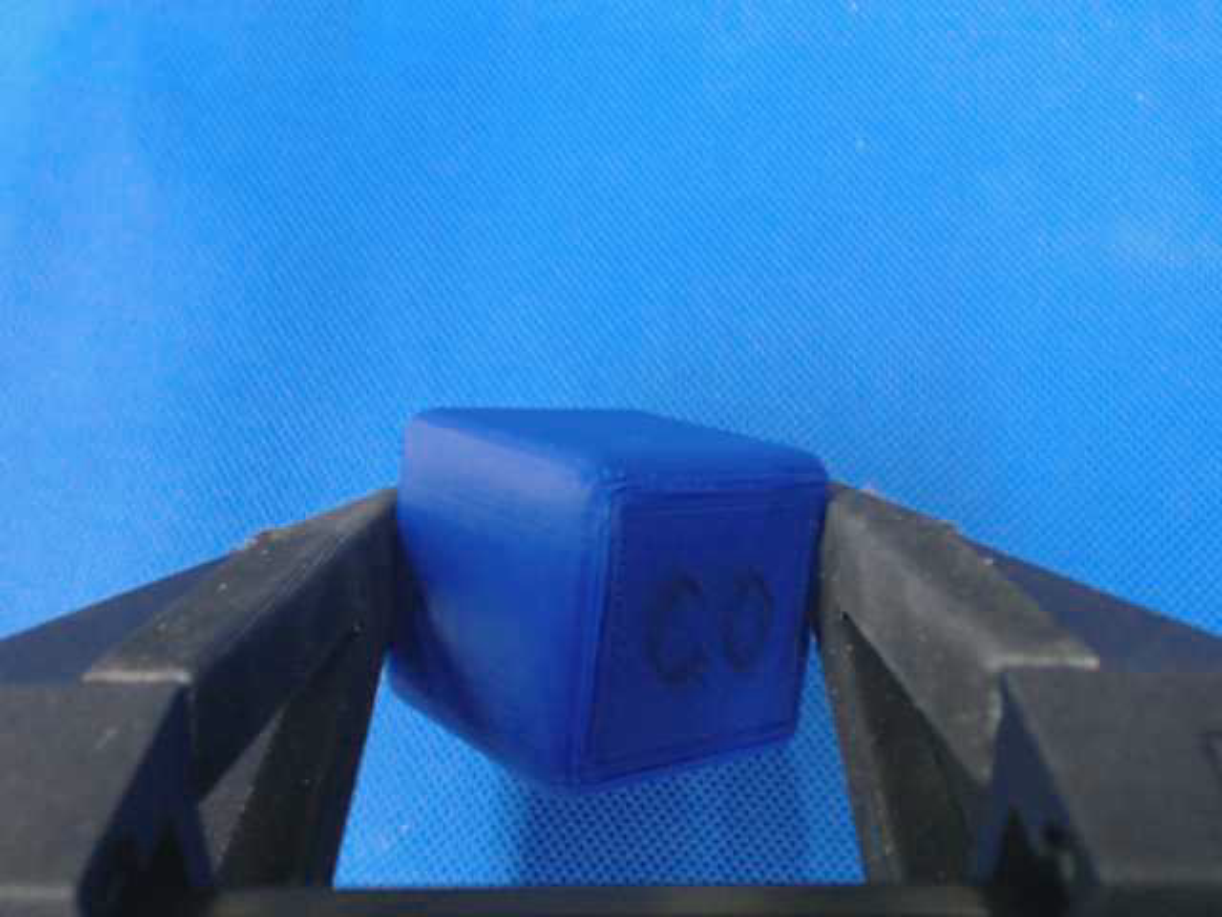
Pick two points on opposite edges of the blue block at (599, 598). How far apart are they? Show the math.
Physical span ≈ 4.5 cm
Edge pixels: (416, 587), (807, 611)
Apparent span = √((807 − 416)² + (611 − 587)²) = 392 px
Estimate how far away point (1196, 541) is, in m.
0.18
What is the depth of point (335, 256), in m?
0.20
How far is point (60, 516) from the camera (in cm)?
19.4
